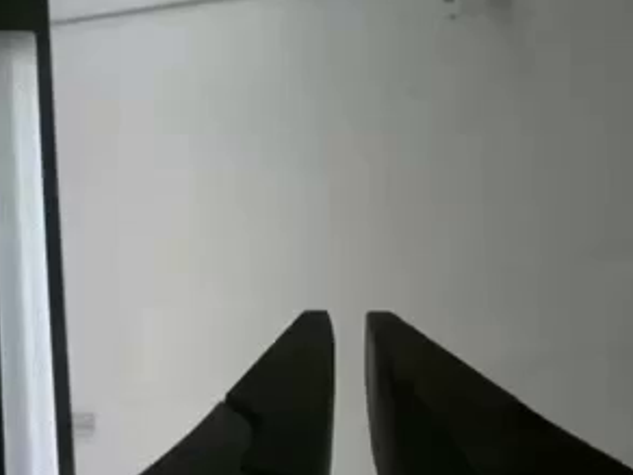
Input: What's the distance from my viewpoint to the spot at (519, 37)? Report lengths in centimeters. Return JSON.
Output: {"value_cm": 37.8}
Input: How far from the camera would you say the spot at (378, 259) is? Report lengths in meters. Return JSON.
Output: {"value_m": 0.367}
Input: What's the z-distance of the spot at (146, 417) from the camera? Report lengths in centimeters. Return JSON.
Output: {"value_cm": 36.2}
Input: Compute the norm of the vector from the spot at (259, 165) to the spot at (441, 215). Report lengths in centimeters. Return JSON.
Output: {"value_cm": 10.0}
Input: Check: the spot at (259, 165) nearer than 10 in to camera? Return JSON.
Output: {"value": false}
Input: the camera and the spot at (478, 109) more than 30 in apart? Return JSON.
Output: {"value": false}
